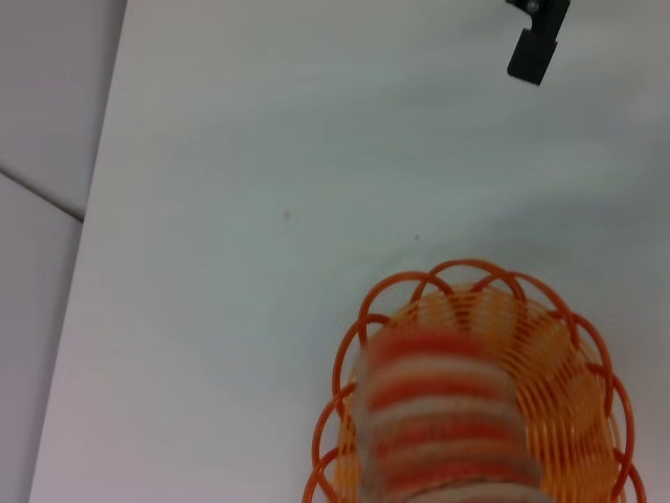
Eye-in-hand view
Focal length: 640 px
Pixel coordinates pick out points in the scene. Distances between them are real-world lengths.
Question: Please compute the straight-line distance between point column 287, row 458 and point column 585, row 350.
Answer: 152 millimetres

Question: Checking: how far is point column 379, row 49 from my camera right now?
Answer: 388 millimetres

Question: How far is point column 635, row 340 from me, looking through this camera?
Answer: 283 millimetres

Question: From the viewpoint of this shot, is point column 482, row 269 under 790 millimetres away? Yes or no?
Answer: yes

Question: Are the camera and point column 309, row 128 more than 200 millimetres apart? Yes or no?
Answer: yes

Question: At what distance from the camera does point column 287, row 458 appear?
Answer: 321 millimetres

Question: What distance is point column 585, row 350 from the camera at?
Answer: 289 millimetres

